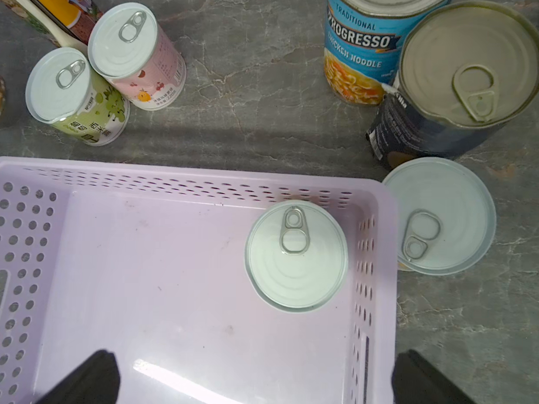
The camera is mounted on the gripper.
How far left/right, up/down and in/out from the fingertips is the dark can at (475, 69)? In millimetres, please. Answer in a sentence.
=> To touch the dark can at (475, 69), the robot must shift its gripper 126 mm to the right, 77 mm up and 120 mm forward.
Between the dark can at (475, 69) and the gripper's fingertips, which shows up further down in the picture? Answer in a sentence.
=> The gripper's fingertips are further down in the picture.
